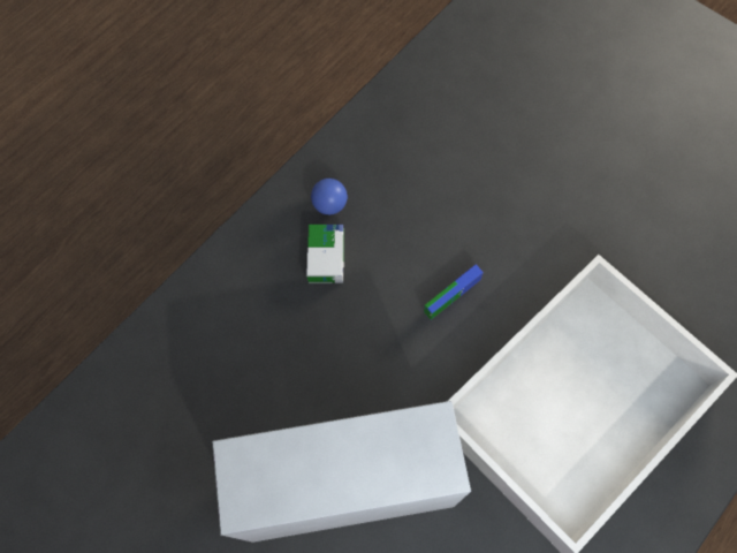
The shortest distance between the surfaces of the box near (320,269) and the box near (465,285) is 10.0 cm.
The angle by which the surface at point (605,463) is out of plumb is 90 degrees.
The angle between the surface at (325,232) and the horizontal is 0 degrees.
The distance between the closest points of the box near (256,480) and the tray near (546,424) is 0.4 cm.
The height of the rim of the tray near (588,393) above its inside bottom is 4.8 cm.
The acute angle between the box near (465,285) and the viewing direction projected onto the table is 53 degrees.
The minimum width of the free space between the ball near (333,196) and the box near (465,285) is 15.6 cm.
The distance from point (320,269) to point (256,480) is 28.9 cm.
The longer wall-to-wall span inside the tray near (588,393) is 23.9 cm.
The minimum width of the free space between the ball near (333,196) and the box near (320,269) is 1.7 cm.
